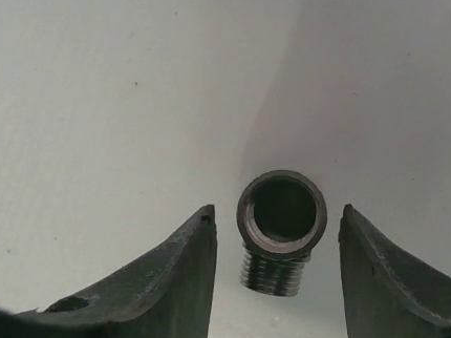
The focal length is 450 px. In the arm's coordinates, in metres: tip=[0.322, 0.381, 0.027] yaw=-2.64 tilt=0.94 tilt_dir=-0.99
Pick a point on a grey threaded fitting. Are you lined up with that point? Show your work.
Grey threaded fitting: pixel (282, 228)
Where the gripper would land if it went straight down: (278, 216)
Offset right in the picture ≈ 0.003 m
Offset up in the picture ≈ -0.003 m
Picture right, in the arm's axes = (cos(yaw), sin(yaw)) = (cos(-2.64), sin(-2.64)) = (-0.877, -0.481)
Picture up, in the arm's axes = (-sin(yaw), cos(yaw)) = (0.481, -0.877)
Move = offset right × picture right + offset up × picture up = 0.003 × (-0.877, -0.481) + (-0.003) × (0.481, -0.877) = (-0.004, 0.001) m
Target = tip + move = (0.322, 0.381) + (-0.004, 0.001) = (0.318, 0.382) m
Distance to move = √((-0.004)² + 0.001²) = 0.004 m
Lined up (within 0.02 m)? 0.004 < 0.02, so yes
